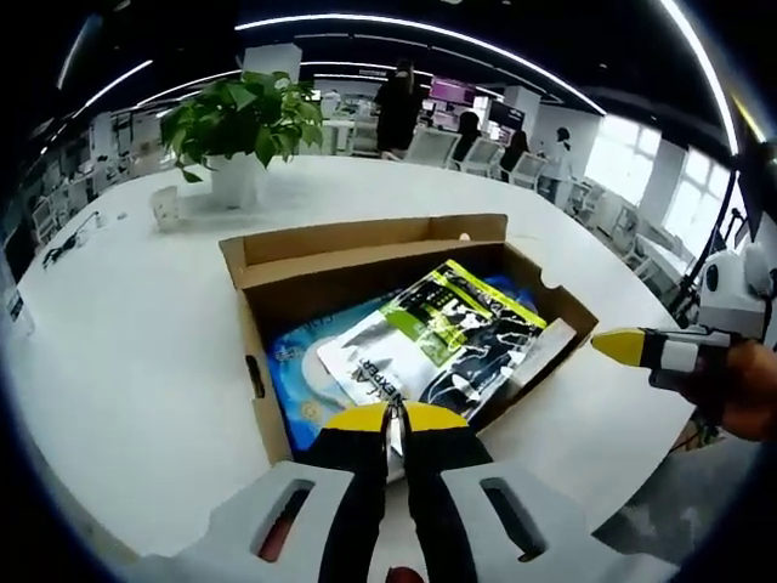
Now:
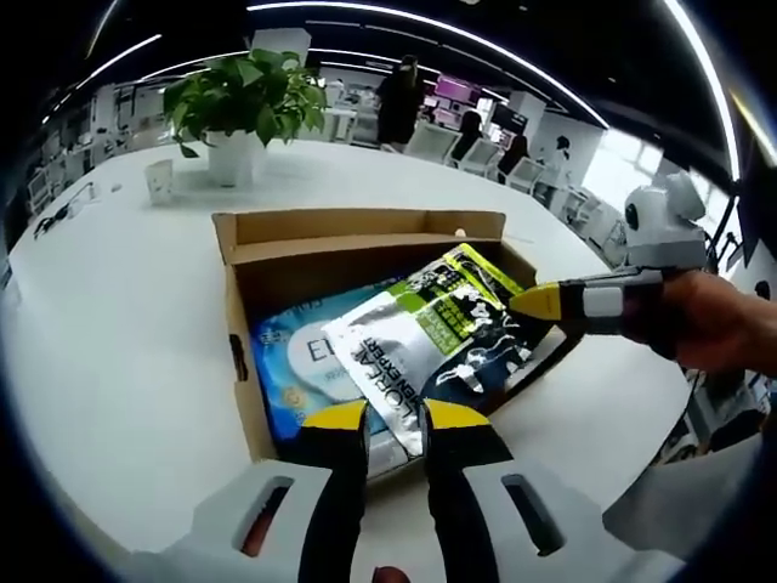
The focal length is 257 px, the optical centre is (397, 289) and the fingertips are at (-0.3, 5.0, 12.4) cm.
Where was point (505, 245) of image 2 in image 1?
[509, 247]
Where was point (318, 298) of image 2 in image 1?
[329, 313]
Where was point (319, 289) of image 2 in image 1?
[329, 305]
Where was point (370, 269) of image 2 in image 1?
[378, 281]
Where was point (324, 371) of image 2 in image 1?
[338, 383]
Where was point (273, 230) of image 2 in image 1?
[281, 249]
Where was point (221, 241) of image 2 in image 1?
[230, 266]
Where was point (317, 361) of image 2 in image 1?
[330, 374]
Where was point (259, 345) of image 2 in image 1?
[274, 362]
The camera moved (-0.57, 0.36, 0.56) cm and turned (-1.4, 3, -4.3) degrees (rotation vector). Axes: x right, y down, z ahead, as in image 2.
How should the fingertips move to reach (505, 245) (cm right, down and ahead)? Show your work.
In image 1: (509, 247)
Lens distortion: small
Without the rotation = (509, 247) rotated by (1.4, -3, 4.3) degrees = (497, 249)
Disparity in x = 497 - 505 = -8 px, too small to triangulate
Depth by eye: about 28.6 cm
Right of the camera: about 12.9 cm
Down from the camera: about -5.2 cm
From the fingertips = (right, down, depth) - fingertips = (12.9, -5.2, 28.6) - (-0.3, 5.0, 12.4) = (13.2, -10.2, 16.2) cm
Between the fingers? no
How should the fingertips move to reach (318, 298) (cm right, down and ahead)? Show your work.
In image 1: (329, 313)
Lens distortion: small
Without the rotation = (329, 313) rotated by (1.4, -3, 4.3) degrees = (313, 301)
Disparity in x = 313 - 318 = -5 px, too small to triangulate
Depth by eye: about 21.2 cm
Right of the camera: about -6.7 cm
Down from the camera: about 0.7 cm
From the fingertips = (right, down, depth) - fingertips = (-6.7, 0.7, 21.2) - (-0.3, 5.0, 12.4) = (-6.4, -4.3, 8.8) cm
Between the fingers? no
